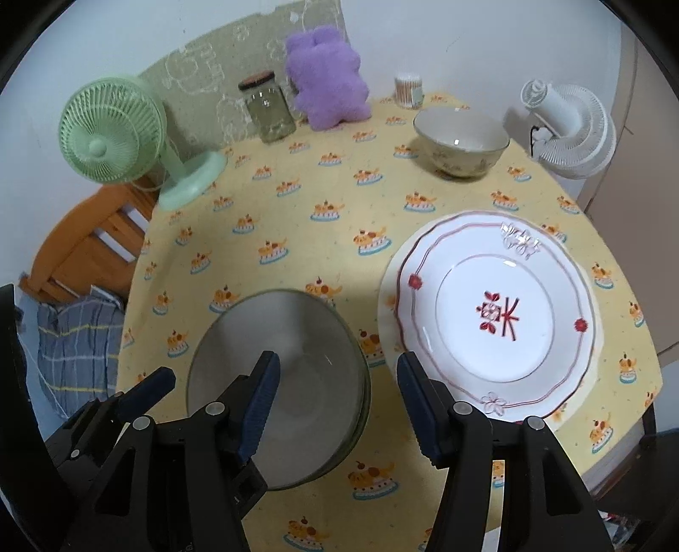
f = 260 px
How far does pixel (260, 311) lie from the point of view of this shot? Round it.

I'd estimate 17 cm.

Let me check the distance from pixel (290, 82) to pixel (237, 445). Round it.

That's roughly 60 cm.

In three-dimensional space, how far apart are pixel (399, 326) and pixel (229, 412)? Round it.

approx 13 cm

